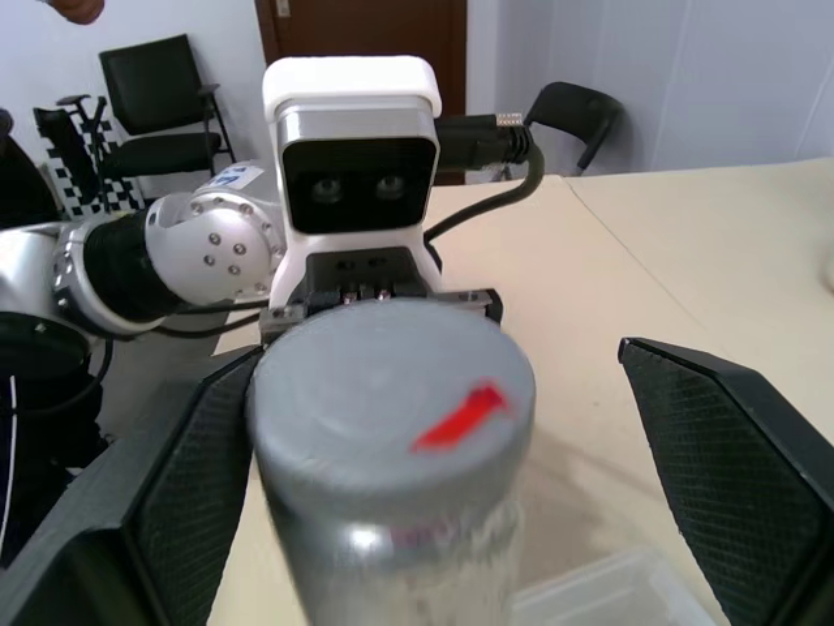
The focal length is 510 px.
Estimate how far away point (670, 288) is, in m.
0.48
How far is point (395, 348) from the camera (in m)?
0.09
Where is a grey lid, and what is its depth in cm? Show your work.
Location: (348, 390)
Edges: (249, 420), (533, 402)
Size in the image = √((533 - 249)² + (420 - 402)²) = 285 px
Physical size ≈ 4.5 cm
Depth = focal length × physical size / size in the image = 510 × 4.5 / 285 = 8.1 cm
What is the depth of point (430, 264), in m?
0.20
